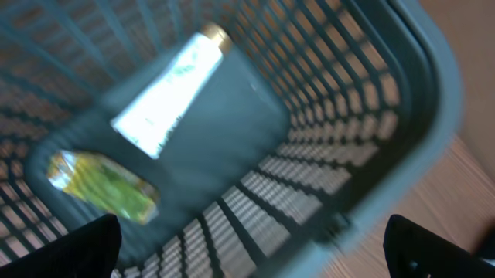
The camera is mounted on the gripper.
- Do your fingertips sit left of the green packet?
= no
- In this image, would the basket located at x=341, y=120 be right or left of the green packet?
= right
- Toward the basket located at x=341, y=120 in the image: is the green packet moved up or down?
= up
